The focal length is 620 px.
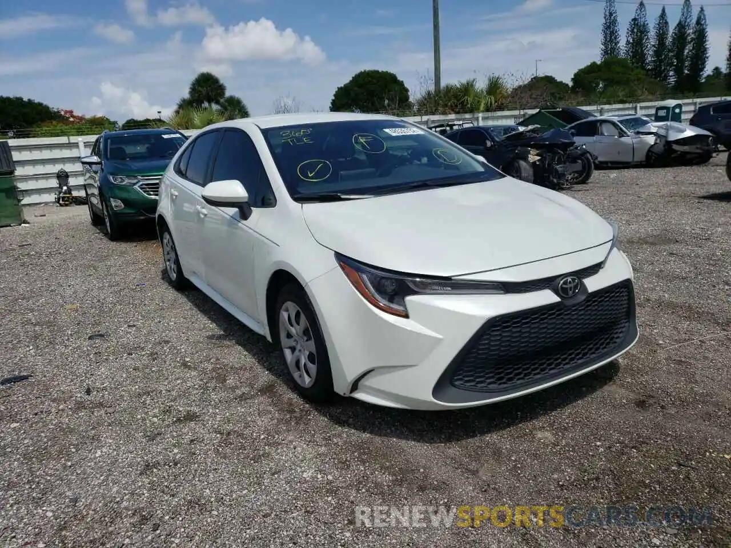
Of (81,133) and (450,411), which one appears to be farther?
(81,133)

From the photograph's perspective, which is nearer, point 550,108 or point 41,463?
point 41,463

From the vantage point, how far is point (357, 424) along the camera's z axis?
3.38 metres

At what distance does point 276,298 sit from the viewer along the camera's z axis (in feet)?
12.3

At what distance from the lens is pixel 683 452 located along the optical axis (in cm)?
293

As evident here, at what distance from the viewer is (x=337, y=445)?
3.20 meters

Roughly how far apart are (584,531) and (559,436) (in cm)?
71

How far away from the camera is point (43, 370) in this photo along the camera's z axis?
14.9ft

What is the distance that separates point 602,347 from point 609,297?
0.27 metres

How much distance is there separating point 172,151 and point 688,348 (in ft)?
27.5

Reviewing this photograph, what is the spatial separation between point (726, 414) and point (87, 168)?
11.2m

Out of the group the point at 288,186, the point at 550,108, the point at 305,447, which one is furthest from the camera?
the point at 550,108

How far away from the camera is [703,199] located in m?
10.2

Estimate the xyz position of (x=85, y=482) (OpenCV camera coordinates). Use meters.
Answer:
(-1.36, 1.02, 3.04)

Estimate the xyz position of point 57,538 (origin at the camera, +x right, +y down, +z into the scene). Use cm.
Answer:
(-130, 112, 264)

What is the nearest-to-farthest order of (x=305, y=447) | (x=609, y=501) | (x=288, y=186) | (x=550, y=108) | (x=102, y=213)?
(x=609, y=501) → (x=305, y=447) → (x=288, y=186) → (x=102, y=213) → (x=550, y=108)

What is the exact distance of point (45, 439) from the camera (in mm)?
3502

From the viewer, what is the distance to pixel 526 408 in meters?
3.43

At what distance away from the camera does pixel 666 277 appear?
578cm

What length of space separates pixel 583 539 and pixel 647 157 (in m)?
15.6

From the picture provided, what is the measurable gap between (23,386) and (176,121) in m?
18.7

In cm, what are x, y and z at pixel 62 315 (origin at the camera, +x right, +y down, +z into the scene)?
(-285, 39, 586)
